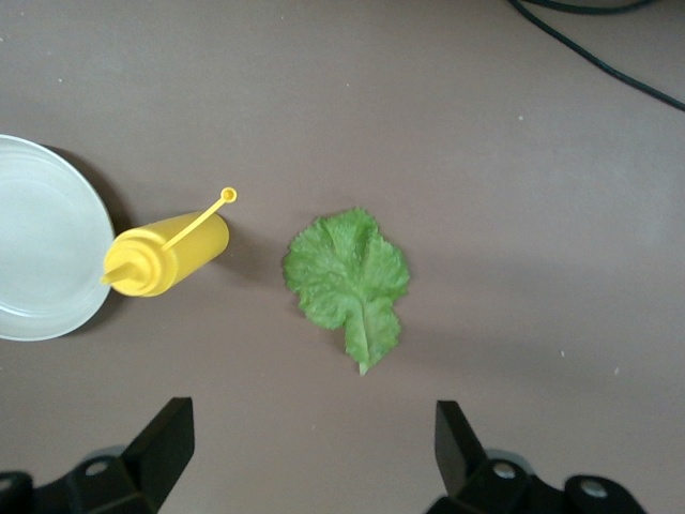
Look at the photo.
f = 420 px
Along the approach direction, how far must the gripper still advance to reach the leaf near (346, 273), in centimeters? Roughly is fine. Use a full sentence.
The gripper's remaining advance to be level with the leaf near (346, 273) is 24 centimeters.
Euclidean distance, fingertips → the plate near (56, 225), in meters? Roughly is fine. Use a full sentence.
The distance separating the plate near (56, 225) from the fingertips is 0.38 meters.
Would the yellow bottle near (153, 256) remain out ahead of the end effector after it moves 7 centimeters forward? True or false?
True.
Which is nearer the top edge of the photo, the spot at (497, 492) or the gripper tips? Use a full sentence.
The gripper tips are closer to the top edge than the spot at (497, 492).
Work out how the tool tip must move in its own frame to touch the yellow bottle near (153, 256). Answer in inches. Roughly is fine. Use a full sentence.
The TCP reaches the yellow bottle near (153, 256) after a tool-frame translation of 4 inches to the left, 2 inches up and 4 inches forward.
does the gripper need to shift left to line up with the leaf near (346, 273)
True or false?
False.
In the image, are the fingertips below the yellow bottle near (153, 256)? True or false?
True.
